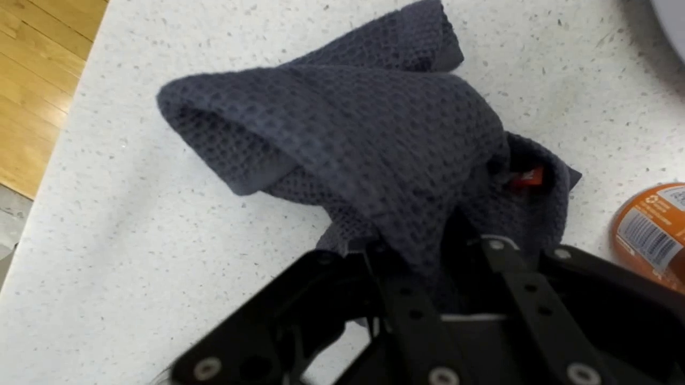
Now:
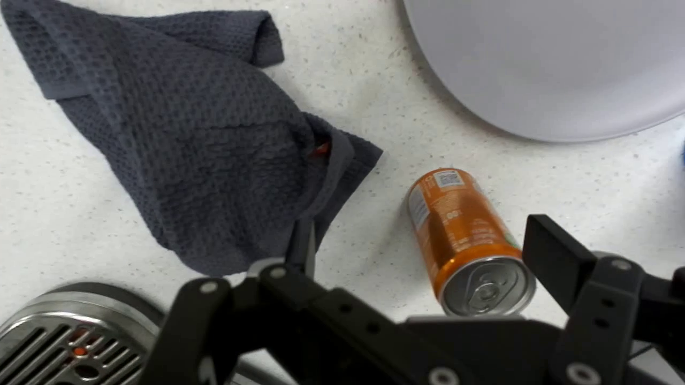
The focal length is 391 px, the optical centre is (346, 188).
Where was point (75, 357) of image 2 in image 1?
out of view
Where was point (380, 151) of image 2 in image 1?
[578, 169]
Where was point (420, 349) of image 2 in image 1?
on the gripper
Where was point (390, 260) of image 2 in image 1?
hidden
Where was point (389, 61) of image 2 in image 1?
[597, 51]
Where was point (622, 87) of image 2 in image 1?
out of view
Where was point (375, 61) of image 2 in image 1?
[578, 52]
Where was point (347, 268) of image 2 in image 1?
hidden
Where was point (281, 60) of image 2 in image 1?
[455, 67]
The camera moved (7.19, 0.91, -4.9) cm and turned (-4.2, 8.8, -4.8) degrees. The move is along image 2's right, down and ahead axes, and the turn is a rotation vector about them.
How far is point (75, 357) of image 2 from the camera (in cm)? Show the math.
In image 1: out of view, so can't triangulate
Estimated depth ≈ 32.0 cm
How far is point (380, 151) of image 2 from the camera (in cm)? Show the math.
In image 1: (578, 169)
Lens distortion: small
Without the rotation = (578, 169) rotated by (4.2, -8.8, 4.8) degrees = (506, 158)
Disparity in x = 506 - 380 = 126 px
Pixels from centre = 506 - 346 = 160 px
Depth = (focal length × move right - pixels from centre × move ahead) / disparity = (391 × 7.19 - 160 × (-4.9)) / 126 = (2811.29 - (-784)) / 126 = 3595.29 / 126 = 28.5 cm
